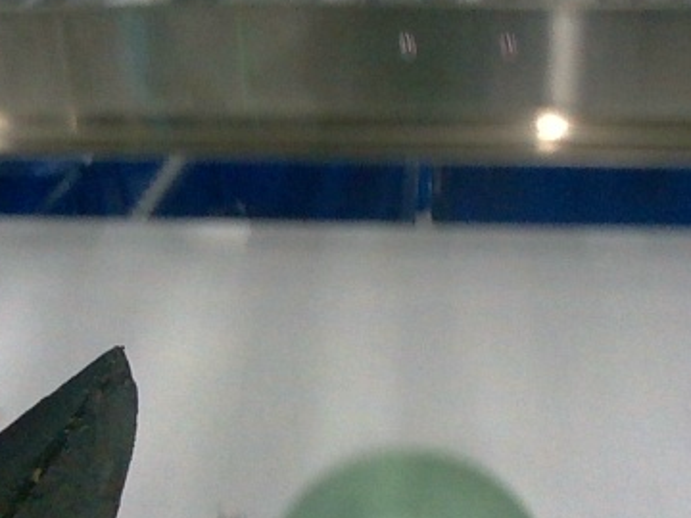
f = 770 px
1. Tell me how far it is between pixel (384,444) and pixel (509,292). I need it in millimeters.
143 millimetres
2. In this picture, how far from the camera is pixel (450,469)? I need it in millimeters.
354 millimetres
3. What distance separates pixel (421,411) from pixel (450,469)? I need it in millimeters.
78 millimetres
4. Tell me how far it is between pixel (246,517) and pixel (490,357). I need it in millimeters.
166 millimetres
5. Depth to pixel (509,292), please. I need it in millimeters.
500 millimetres
6. Could you figure out which of pixel (246,517) and pixel (457,348) is farther away?
pixel (457,348)
7. Give me the range from the camera to pixel (490,357). I need it in millimeters.
458 millimetres
